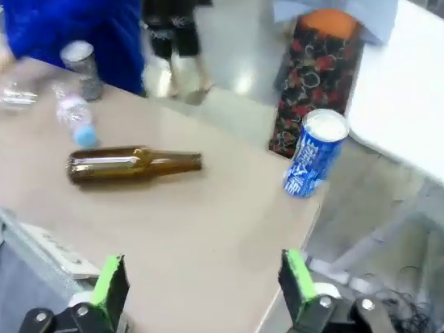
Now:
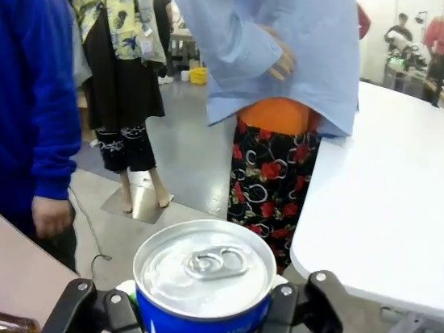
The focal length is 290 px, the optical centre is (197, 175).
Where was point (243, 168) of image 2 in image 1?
[302, 58]
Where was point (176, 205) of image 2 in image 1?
[217, 88]
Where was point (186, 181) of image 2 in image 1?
[227, 67]
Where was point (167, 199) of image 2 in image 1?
[208, 83]
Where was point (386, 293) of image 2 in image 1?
[407, 155]
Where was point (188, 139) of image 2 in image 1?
[225, 28]
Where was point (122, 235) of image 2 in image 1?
hidden
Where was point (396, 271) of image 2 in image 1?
[414, 144]
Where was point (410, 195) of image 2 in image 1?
[428, 99]
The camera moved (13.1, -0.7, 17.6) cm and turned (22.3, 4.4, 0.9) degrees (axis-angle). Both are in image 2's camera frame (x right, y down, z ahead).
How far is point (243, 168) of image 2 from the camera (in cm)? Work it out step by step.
In image 1: (302, 58)
Lens distortion: too large to triangulate
Depth ≈ 70.4 cm
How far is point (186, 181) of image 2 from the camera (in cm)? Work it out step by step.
In image 1: (227, 67)
Lens distortion: too large to triangulate
Depth ≈ 208.2 cm
